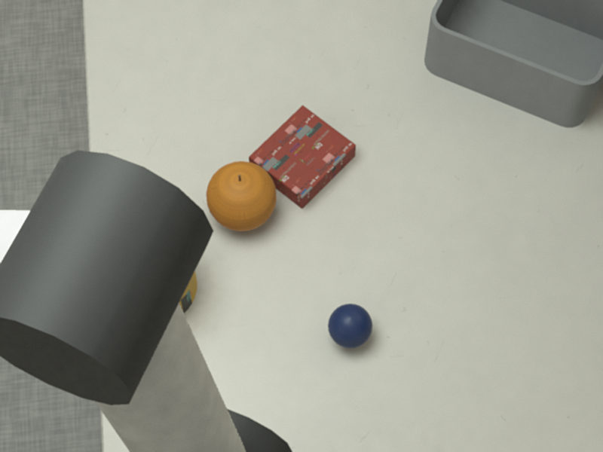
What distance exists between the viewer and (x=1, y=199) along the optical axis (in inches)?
84.92

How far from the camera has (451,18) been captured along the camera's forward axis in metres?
1.397

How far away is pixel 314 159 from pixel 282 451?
0.406 meters

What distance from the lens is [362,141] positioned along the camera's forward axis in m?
1.329

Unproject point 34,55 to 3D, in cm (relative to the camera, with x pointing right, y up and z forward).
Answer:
(-48.6, 31.0, 229.1)

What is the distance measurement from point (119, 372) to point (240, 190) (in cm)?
62.1

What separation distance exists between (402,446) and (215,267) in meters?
0.259

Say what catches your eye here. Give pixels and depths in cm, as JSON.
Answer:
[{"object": "box", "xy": [304, 156], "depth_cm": 129.2}]

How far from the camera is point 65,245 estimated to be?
0.623 metres

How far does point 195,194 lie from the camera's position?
4.266ft

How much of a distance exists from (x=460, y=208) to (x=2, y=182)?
3.646 feet

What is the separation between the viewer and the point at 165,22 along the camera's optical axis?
139.9 cm

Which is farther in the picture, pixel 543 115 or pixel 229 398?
pixel 543 115

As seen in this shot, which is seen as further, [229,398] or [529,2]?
[529,2]

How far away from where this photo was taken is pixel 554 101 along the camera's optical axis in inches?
51.38

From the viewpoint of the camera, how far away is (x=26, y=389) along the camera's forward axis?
2.001 meters

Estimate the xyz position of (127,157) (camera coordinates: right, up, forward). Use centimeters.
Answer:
(-18.2, 7.2, 132.1)

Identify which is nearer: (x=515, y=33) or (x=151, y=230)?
(x=151, y=230)
